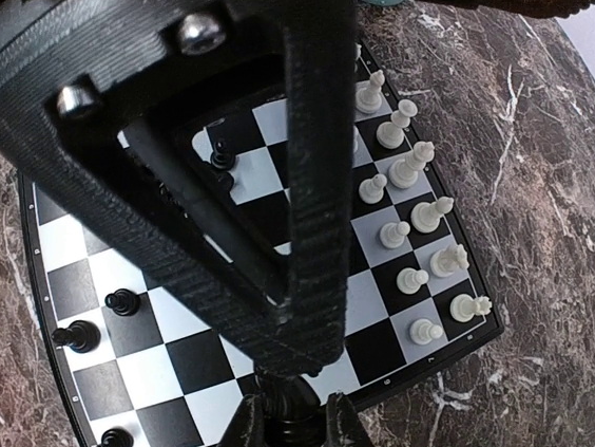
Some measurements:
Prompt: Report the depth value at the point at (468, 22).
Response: about 316 mm

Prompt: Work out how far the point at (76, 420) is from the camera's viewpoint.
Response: about 165 mm

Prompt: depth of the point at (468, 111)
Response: about 279 mm

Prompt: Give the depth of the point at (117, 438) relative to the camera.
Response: about 162 mm

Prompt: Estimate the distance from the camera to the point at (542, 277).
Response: about 246 mm

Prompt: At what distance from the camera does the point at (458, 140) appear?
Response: about 268 mm

